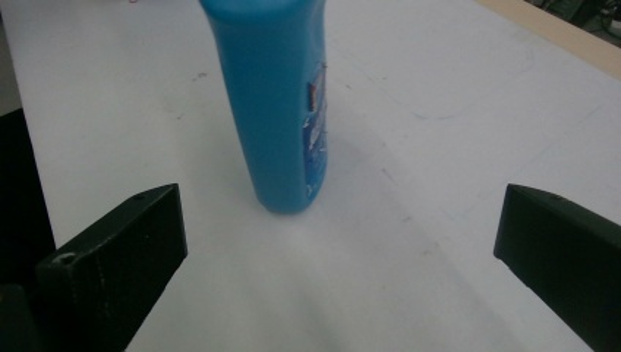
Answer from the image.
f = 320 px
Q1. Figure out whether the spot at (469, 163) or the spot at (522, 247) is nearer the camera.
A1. spot at (522, 247)

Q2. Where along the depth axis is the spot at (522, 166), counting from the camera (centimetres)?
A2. 25.8

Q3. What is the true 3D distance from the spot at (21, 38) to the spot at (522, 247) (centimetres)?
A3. 51.3

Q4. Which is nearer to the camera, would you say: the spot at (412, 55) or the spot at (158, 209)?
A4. spot at (158, 209)

